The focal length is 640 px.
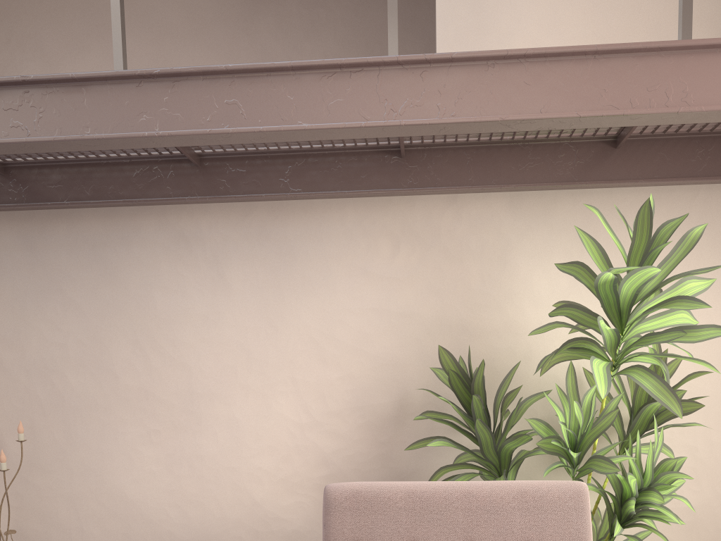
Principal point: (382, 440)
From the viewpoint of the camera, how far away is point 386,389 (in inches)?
109

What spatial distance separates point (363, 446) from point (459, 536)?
102 cm

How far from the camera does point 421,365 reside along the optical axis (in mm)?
2742

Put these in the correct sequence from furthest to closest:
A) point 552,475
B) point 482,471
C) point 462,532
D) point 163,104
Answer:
1. point 552,475
2. point 482,471
3. point 163,104
4. point 462,532

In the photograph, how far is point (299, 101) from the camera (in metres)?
1.99

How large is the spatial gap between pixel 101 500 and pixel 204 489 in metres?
0.48

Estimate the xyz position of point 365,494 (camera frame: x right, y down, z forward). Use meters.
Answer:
(-0.05, 0.16, 1.89)

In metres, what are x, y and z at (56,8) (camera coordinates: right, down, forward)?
(-2.29, -3.04, 4.49)

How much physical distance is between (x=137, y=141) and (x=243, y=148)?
712 mm

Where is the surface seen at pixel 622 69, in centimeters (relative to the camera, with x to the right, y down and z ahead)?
(72, -112, 192)

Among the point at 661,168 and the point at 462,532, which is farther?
the point at 661,168

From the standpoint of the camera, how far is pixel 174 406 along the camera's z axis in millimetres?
2833

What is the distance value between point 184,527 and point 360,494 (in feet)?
4.30

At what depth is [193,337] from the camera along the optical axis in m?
2.80

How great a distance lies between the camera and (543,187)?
260 cm

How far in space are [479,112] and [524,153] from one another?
2.43 ft

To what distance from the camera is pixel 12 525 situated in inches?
116

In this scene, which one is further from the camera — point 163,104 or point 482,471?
point 482,471

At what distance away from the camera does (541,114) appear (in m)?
1.92

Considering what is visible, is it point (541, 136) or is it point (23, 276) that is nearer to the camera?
point (541, 136)

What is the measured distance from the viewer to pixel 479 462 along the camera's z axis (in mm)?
2466

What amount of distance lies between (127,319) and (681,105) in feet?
7.42

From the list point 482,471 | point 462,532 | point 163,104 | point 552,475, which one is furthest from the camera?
point 552,475
